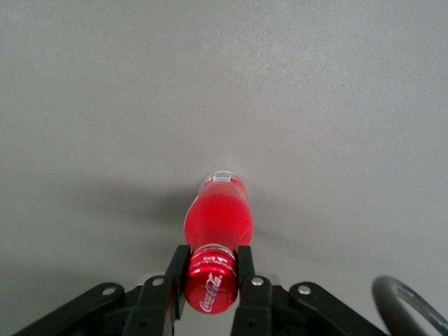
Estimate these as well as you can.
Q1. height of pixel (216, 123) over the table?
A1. 0 inches.

